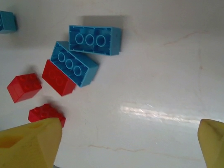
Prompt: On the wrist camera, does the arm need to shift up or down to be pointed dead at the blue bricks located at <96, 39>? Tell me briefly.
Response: In the picture, up.

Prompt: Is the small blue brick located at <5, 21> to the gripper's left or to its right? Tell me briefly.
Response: left

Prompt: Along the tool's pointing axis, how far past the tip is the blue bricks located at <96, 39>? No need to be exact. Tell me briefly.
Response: Around 0.11 m to go.

